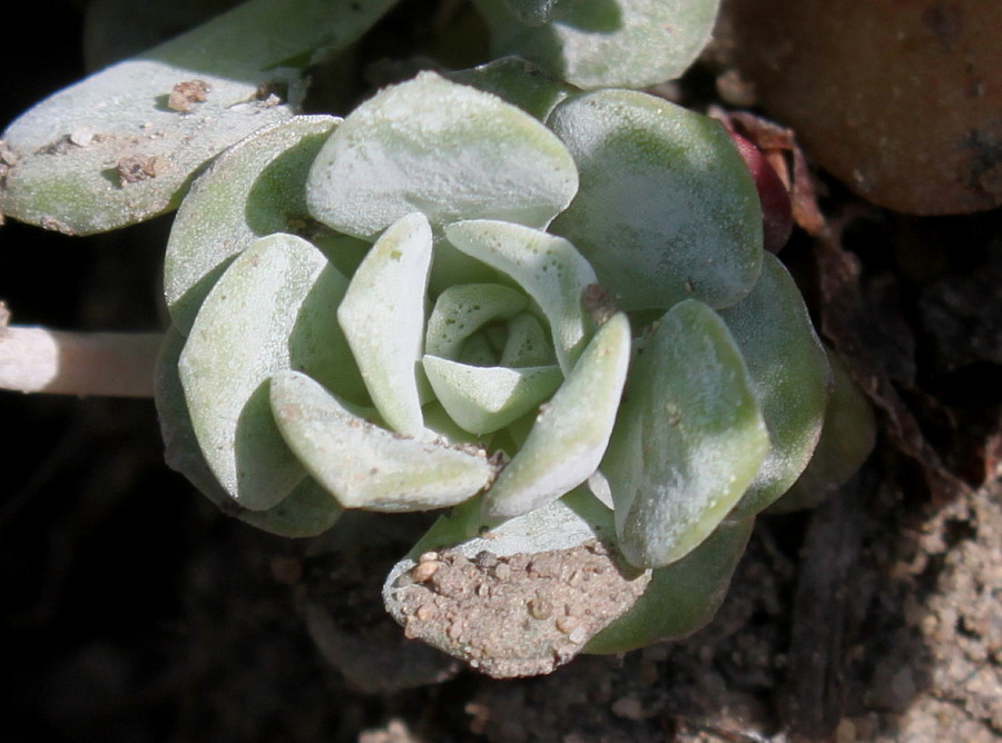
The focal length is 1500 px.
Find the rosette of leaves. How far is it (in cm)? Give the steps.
Pixel: (498, 356)
Endpoints: (175, 234), (804, 467)
Size in pixels = √((804 - 175)² + (467 - 234)²) = 671 px
Real size ≈ 3.6 cm
Distance from the camera = focal length · real size / size in pixels = 1500 · 3.6 / 671 = 8.0 cm
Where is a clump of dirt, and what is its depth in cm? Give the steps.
Pixel: (516, 604)
Endpoints: (402, 613), (642, 591)
Size in pixels = √((642 - 402)² + (613 - 591)²) = 241 px
Real size ≈ 1.3 cm
Distance from the camera = focal length · real size / size in pixels = 1500 · 1.3 / 241 = 8.1 cm
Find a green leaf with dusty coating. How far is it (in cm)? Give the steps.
Pixel: (256, 349)
Endpoints: (232, 496), (292, 236)
Size in pixels = √((292 - 232)² + (496 - 236)²) = 267 px
Real size ≈ 1.4 cm
Distance from the camera = focal length · real size / size in pixels = 1500 · 1.4 / 267 = 7.9 cm
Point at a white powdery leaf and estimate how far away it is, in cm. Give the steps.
Pixel: (439, 161)
Endpoints: (312, 168), (570, 157)
Size in pixels = √((570 - 312)² + (168 - 157)²) = 258 px
Real size ≈ 1.3 cm
Distance from the camera = focal length · real size / size in pixels = 1500 · 1.3 / 258 = 7.6 cm
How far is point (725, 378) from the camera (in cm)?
7.3
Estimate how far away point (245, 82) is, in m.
0.090
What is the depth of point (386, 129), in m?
0.076
